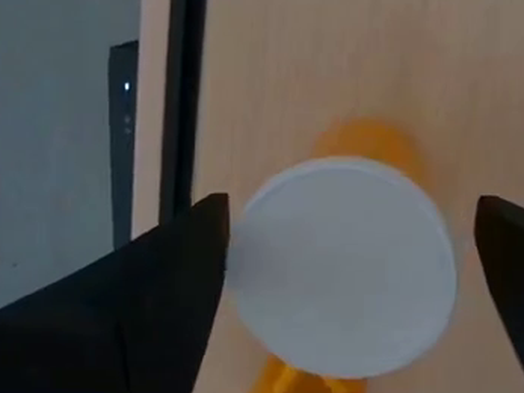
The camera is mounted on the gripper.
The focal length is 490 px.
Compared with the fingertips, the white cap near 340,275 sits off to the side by 6 millimetres left.
